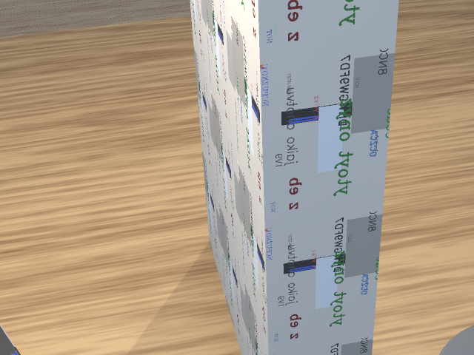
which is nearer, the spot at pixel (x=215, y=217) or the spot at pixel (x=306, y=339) spot at pixel (x=306, y=339)
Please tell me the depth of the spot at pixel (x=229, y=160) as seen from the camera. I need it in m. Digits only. 0.412
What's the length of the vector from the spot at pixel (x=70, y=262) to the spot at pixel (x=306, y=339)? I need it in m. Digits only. 0.253
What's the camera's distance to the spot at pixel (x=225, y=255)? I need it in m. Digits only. 0.499
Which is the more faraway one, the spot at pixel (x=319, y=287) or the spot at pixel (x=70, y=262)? spot at pixel (x=70, y=262)
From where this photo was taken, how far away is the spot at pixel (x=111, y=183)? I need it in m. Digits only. 0.661
